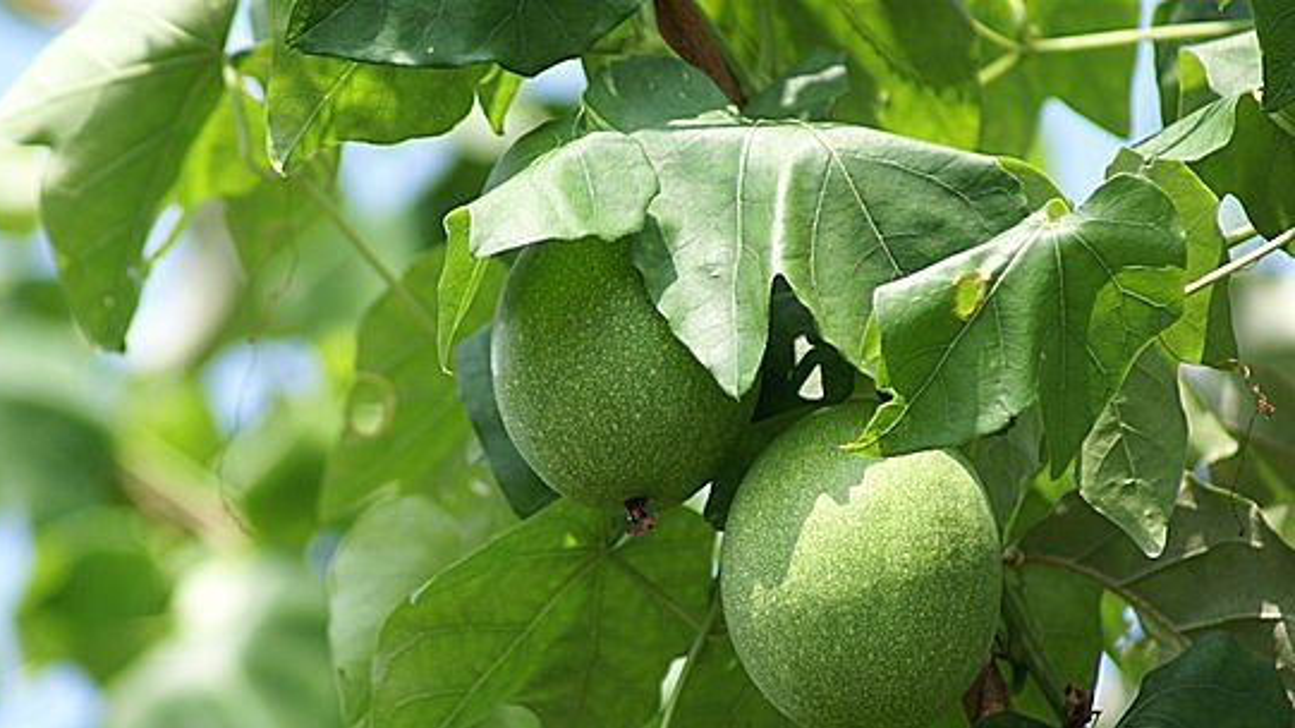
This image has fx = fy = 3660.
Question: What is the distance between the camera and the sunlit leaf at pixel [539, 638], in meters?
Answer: 1.013 m

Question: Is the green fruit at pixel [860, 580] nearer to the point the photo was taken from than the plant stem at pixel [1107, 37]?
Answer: yes

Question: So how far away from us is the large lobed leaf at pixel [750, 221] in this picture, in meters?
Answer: 0.881 m

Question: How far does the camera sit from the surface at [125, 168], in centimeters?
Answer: 110.6 cm

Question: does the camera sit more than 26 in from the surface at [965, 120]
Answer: yes

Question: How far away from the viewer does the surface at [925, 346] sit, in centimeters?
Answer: 84.9 cm

